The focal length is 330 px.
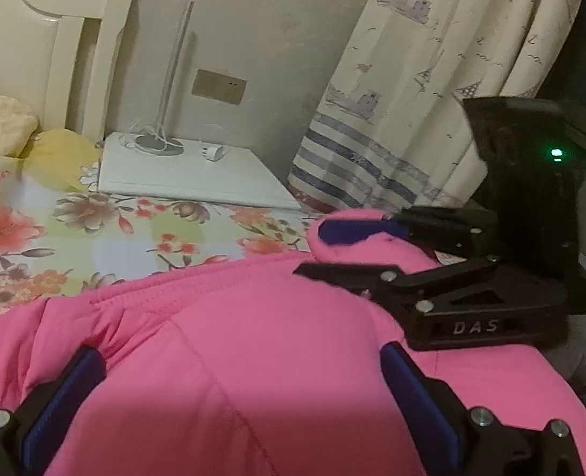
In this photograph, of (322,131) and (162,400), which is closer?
(162,400)

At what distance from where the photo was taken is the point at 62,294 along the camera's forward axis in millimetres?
207

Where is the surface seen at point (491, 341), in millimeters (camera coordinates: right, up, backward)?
(86, -41, -117)

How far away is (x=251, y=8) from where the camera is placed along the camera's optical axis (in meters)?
0.872

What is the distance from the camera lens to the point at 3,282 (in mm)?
183

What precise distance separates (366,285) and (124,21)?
0.948 meters

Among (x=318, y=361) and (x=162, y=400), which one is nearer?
(x=162, y=400)

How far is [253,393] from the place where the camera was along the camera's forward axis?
10.1cm

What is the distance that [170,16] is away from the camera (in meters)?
0.780

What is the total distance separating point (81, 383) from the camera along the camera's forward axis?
0.080 meters

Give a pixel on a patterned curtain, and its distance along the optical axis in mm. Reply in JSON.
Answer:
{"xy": [428, 82], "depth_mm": 743}

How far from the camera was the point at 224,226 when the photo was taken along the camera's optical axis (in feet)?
1.249

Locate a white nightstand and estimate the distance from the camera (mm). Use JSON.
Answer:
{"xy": [187, 173], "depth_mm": 816}

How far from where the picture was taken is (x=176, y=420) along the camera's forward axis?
0.088m

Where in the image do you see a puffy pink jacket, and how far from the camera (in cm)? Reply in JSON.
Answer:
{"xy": [251, 387], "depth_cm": 10.3}

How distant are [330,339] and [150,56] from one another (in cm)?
101.9

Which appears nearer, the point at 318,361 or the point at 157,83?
the point at 318,361

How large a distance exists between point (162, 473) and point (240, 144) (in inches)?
45.59

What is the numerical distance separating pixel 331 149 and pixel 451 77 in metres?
0.412

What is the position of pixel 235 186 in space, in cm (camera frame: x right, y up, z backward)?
(-14.9, 13.7, -84.8)
